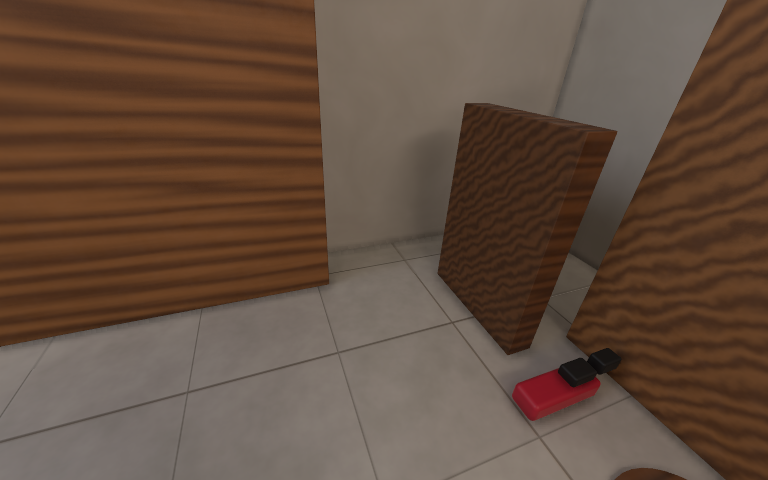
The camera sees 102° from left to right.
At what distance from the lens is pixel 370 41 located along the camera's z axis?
1.202 meters

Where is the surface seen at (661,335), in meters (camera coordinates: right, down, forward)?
(0.773, 0.266, 0.869)

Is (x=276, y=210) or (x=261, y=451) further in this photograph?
(x=276, y=210)

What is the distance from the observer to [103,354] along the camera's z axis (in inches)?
39.97

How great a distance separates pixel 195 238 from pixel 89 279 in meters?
0.343

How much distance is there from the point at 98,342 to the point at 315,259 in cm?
76.8

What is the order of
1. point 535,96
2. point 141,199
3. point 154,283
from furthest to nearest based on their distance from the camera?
point 535,96, point 154,283, point 141,199

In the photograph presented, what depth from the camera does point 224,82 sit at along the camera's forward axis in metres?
0.890

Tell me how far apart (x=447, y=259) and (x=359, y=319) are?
46.7 centimetres

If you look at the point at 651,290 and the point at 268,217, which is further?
the point at 268,217

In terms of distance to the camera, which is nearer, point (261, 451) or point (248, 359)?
point (261, 451)

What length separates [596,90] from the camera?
145.4 centimetres

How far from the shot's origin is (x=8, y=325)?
998 millimetres

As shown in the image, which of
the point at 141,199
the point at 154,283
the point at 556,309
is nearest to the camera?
the point at 141,199

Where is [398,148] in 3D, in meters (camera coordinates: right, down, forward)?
(0.068, -0.428, 1.459)

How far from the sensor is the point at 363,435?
835 millimetres

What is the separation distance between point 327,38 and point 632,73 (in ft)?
4.132

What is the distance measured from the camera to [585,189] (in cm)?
80.1

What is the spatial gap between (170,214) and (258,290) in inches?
16.70

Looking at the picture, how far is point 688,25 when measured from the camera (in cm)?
112.2

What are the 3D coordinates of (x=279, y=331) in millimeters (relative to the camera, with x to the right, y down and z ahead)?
(-379, 332, 1133)

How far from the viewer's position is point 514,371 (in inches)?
40.59

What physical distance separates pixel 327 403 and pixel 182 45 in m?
1.055
